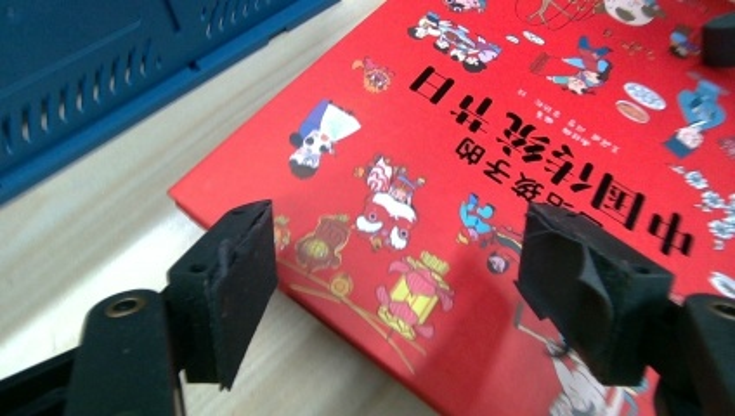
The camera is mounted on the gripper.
Which is nearer in depth, the spot at pixel [174, 144] or the spot at pixel [399, 217]?
The spot at pixel [399, 217].
What's the z-distance of the spot at pixel [200, 68] from the camera?
160 mm.
I'd like the distance from the camera to the spot at pixel [370, 146].
126 mm.
